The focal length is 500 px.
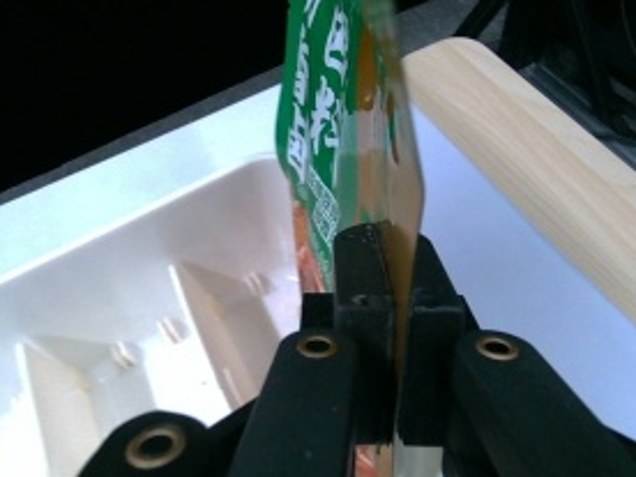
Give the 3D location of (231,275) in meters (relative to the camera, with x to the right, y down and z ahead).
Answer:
(-0.045, 0.019, 0.261)

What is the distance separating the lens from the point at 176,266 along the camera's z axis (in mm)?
230

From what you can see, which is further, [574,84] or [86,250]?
[574,84]

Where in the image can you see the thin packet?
(346, 100)

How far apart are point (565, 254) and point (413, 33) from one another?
105.5cm

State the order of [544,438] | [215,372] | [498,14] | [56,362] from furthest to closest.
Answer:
[498,14], [56,362], [215,372], [544,438]

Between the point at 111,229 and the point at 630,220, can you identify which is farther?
the point at 630,220

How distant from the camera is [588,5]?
1.079 m

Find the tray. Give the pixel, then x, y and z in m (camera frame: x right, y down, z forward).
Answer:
(70,298), at (-0.106, 0.026, 0.215)

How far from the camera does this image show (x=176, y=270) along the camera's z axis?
22.4 centimetres

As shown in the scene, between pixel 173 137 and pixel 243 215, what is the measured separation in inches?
6.05

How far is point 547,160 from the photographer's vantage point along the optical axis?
337 mm

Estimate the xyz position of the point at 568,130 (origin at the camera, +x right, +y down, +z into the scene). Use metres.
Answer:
(0.177, -0.077, 0.349)

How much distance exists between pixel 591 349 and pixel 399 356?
21.4 centimetres

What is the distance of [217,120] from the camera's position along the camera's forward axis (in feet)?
1.180

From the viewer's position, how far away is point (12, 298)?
200mm

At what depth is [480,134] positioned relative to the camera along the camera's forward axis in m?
0.356

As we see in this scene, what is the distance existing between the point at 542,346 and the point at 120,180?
0.279 meters

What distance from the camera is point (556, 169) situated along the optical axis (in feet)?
1.091
